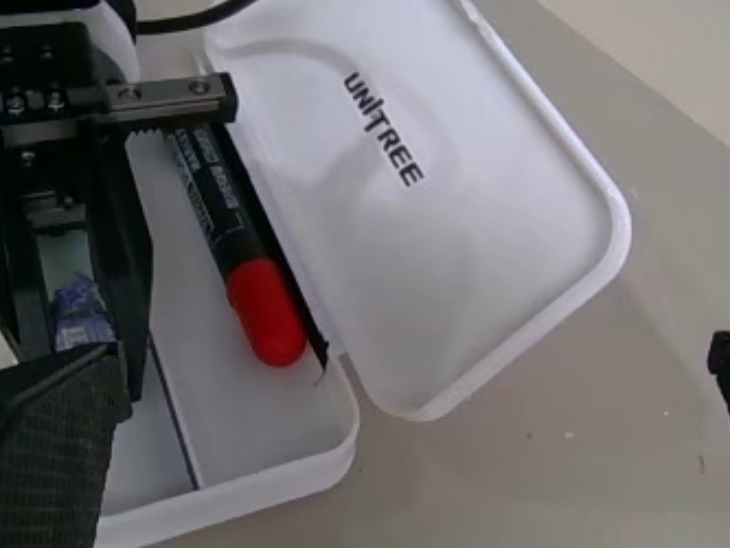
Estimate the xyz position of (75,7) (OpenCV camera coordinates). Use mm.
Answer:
(-73, -67, 218)

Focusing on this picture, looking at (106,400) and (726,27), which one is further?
(726,27)

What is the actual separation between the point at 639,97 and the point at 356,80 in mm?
166

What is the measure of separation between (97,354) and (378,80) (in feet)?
0.637

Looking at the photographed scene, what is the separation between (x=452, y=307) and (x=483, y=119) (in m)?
0.053

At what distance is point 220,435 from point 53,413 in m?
0.175

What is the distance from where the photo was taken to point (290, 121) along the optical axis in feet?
0.985

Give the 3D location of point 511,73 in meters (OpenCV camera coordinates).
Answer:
(0.040, -0.055, 0.238)

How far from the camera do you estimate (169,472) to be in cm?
24.1

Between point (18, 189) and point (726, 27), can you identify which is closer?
point (18, 189)

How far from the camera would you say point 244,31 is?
32.6cm

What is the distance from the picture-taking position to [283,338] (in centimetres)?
26.0

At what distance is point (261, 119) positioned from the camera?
0.312m

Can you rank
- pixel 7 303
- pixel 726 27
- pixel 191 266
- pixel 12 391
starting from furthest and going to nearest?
pixel 726 27 > pixel 191 266 > pixel 7 303 > pixel 12 391

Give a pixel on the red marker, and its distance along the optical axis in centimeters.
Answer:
(231, 242), 27.4 centimeters

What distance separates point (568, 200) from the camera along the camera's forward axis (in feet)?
0.724

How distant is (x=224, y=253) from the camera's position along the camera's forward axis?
0.274m

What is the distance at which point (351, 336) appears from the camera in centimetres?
26.5
